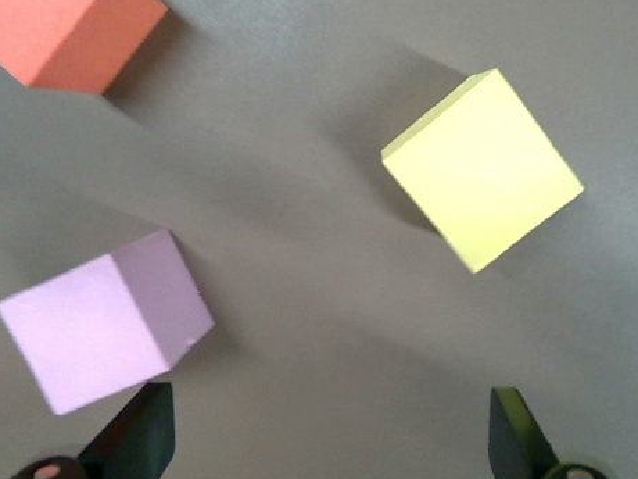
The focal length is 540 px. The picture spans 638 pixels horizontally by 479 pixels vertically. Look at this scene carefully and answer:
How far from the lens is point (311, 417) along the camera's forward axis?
0.320 meters

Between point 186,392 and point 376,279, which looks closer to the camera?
point 376,279

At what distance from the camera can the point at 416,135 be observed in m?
0.218

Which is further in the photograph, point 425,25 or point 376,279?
point 376,279

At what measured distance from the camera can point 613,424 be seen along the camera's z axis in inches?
11.82

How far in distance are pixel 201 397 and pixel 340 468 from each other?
3.62 inches

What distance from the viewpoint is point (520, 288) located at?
0.947 feet

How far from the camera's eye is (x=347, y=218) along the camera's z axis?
0.291 metres

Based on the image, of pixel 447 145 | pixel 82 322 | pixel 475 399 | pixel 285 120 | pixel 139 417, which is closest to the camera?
pixel 139 417

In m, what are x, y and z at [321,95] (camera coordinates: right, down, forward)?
(0.001, -0.075, 0.278)

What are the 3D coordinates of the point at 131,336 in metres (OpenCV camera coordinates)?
(-0.083, 0.043, 0.251)

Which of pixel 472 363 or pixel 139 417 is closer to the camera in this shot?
pixel 139 417

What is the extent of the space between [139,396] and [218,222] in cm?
16.3

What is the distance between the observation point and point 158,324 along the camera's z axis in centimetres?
25.9

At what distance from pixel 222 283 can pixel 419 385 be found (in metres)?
0.126

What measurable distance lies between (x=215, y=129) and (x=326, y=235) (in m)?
0.082

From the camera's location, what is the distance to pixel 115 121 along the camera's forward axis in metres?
0.294

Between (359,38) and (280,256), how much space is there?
0.404 feet

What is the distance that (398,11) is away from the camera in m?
0.264

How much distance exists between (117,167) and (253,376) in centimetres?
13.9

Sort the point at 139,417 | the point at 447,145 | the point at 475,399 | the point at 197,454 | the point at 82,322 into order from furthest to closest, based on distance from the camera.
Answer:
the point at 197,454
the point at 475,399
the point at 82,322
the point at 447,145
the point at 139,417

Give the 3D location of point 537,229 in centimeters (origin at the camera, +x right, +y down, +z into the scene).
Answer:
(11.8, -0.5, 28.1)

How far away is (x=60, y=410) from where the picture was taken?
10.36 inches
